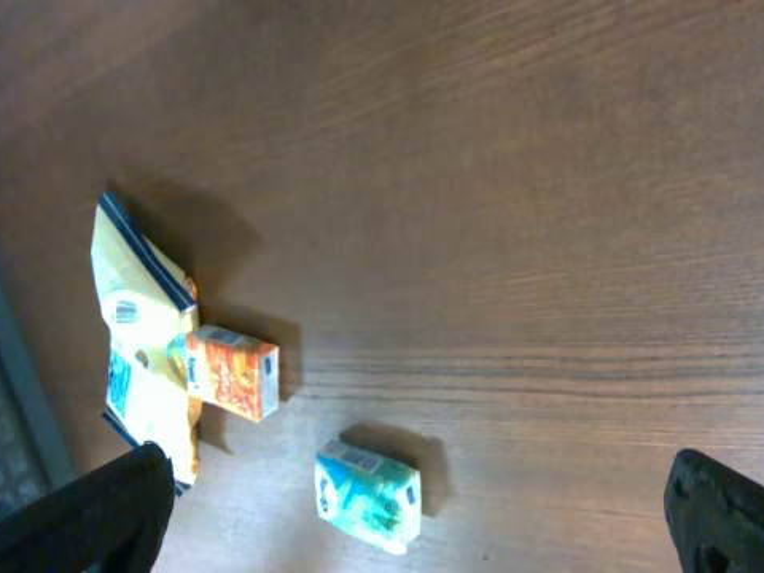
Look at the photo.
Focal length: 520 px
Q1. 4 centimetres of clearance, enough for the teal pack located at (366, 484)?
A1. no

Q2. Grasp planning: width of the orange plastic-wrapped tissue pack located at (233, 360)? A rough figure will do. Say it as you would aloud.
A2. seven centimetres

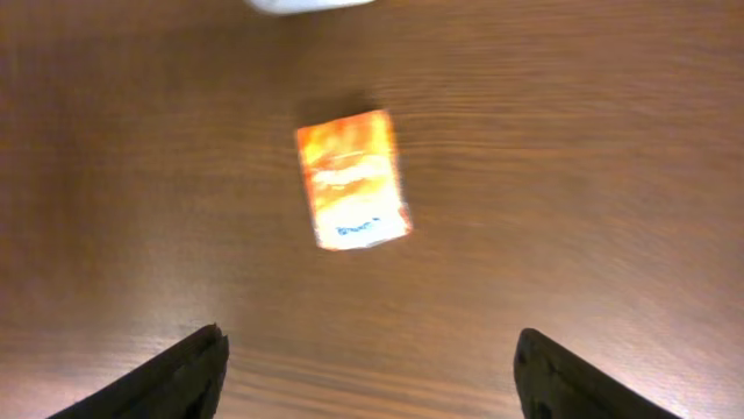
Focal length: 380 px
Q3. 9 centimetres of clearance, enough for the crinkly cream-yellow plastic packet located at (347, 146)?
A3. yes

